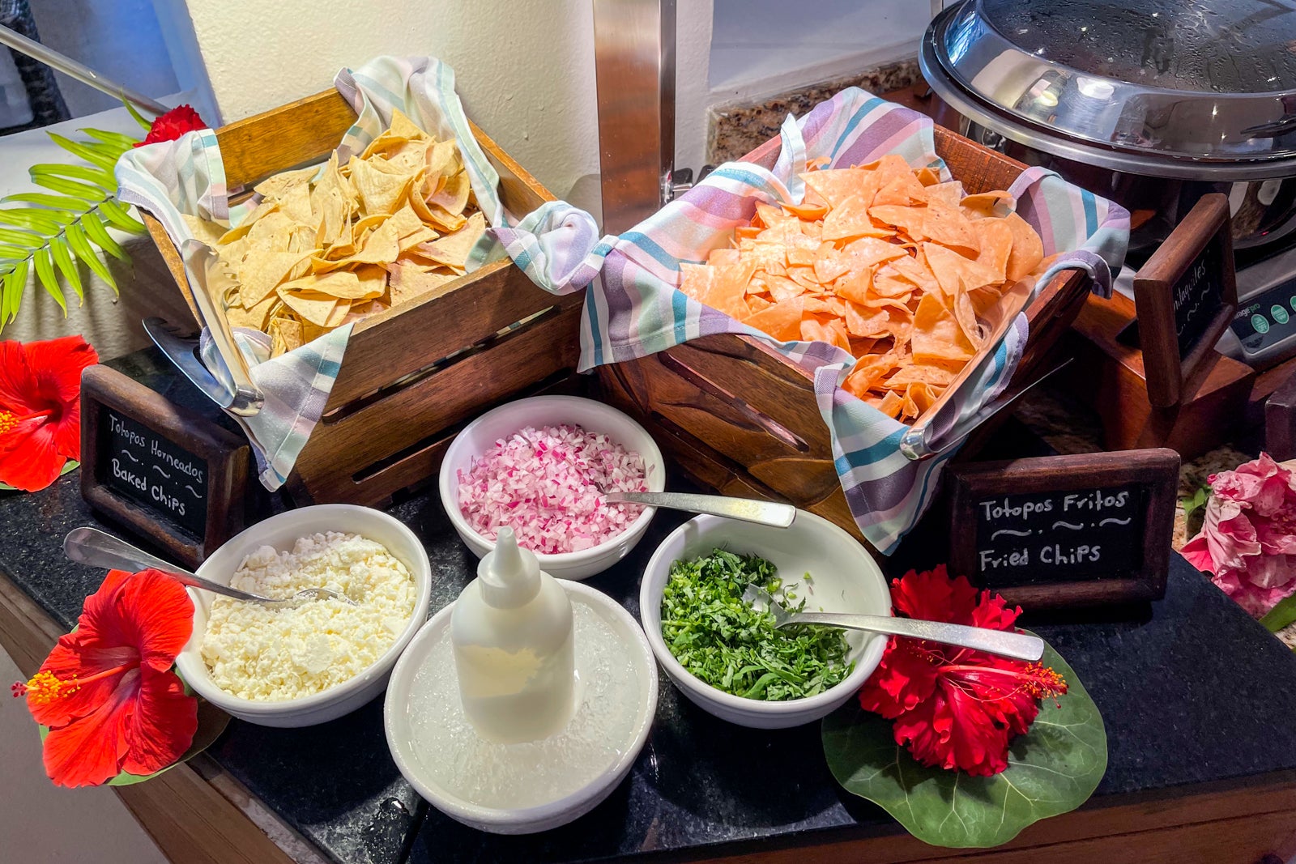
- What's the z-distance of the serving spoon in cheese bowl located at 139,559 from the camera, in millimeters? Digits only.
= 676
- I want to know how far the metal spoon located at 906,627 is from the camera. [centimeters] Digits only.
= 64.8
